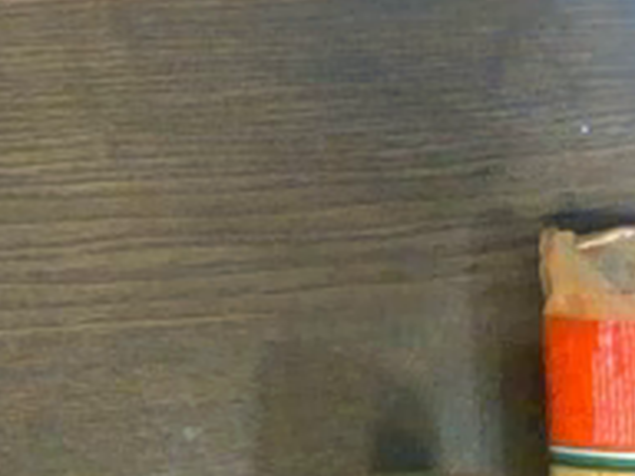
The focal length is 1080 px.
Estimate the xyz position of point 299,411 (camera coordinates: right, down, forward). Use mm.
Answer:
(-7, 54, 339)

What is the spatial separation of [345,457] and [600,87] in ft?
0.500

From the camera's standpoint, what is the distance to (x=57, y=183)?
327mm

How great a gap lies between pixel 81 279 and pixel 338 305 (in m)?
0.082

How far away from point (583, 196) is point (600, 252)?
0.023 m

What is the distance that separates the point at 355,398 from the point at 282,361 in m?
0.026

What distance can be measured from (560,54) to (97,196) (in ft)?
0.540

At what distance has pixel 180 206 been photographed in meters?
0.336

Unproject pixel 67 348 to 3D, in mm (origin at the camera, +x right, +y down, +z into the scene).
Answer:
(-77, 34, 322)

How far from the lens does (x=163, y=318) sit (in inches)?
13.04

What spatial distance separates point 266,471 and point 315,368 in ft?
0.116

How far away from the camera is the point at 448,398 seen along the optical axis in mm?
352

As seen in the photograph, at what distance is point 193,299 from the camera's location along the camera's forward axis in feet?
1.097

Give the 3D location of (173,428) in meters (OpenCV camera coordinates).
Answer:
(-0.045, 0.058, 0.328)

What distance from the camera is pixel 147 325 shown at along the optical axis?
1.082 ft

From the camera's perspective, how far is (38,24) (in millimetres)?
331

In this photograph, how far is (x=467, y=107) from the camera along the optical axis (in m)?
0.365

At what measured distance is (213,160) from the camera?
0.341 metres
